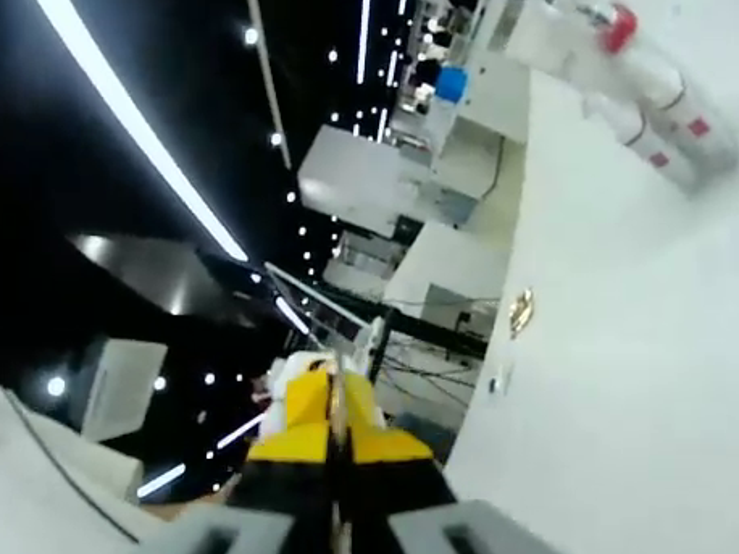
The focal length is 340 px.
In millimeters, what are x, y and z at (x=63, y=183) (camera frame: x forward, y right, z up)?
(1428, -1929, 602)

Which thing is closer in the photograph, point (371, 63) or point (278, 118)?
point (278, 118)

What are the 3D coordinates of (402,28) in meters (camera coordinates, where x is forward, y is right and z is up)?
(4.880, 0.700, 4.461)

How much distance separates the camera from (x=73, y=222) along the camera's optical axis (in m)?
1.622

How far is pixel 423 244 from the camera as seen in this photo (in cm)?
200.6

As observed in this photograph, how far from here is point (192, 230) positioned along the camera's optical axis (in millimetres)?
3013

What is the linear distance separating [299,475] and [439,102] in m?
3.290

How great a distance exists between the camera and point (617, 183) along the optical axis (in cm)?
29.3

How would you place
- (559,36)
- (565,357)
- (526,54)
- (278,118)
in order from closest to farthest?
(559,36) < (526,54) < (565,357) < (278,118)

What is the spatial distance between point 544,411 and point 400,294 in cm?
172.1

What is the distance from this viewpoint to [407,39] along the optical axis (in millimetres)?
4977

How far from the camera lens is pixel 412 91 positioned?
16.297 feet

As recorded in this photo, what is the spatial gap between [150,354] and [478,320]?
2.611 metres

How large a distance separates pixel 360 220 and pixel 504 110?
2.834 meters

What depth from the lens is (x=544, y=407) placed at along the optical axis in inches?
12.09

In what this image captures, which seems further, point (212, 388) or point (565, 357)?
point (212, 388)

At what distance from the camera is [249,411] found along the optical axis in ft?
17.407

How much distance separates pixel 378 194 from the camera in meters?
4.452

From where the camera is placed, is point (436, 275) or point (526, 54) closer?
point (526, 54)

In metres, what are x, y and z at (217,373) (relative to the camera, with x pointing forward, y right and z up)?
(4.544, -2.253, -1.463)

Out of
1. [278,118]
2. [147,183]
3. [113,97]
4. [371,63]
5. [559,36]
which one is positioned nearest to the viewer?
[559,36]

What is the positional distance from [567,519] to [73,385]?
296.4 cm

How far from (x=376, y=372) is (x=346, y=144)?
4.470 m
